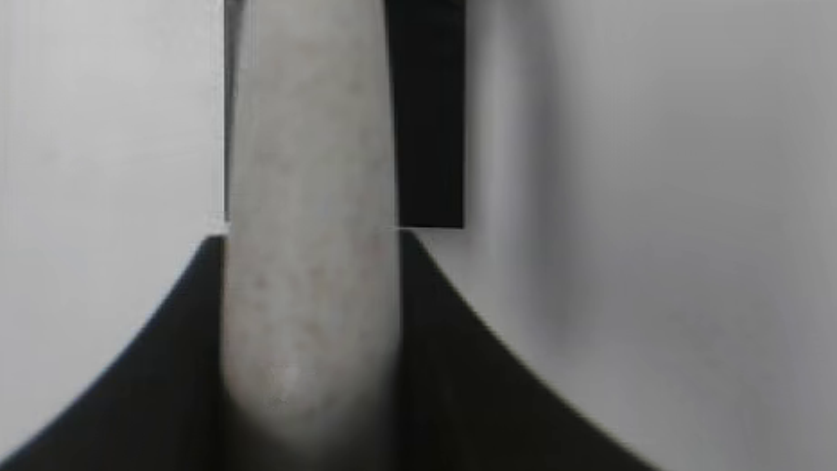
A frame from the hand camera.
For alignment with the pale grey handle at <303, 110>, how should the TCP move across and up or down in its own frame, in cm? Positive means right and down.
(-0.1, -3.7)
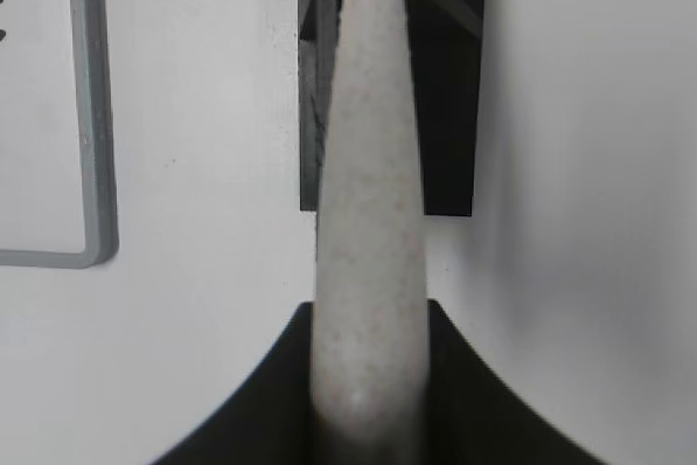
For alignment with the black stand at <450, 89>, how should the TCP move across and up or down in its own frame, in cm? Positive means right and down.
(3.5, -2.9)
